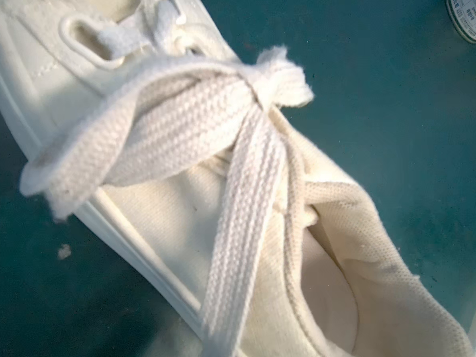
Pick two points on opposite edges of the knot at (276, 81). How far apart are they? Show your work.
True size ~ 1.8 cm
Edge pixels: (260, 54), (292, 106)
Apparent size = sqrt((292 - 260)**2 + (106 - 54)**2) = 61 px
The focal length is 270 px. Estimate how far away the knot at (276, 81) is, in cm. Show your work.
Distance from the camera = focal length * true size / apparent size = 270 * 1.8 / 61 = 8.0 cm
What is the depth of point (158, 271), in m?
0.09
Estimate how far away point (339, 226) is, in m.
0.10
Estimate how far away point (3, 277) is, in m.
0.11
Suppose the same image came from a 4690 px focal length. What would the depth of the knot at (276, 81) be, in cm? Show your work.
Distance from the camera = focal length * true size / apparent size = 4690 * 1.8 / 61 = 138.4 cm
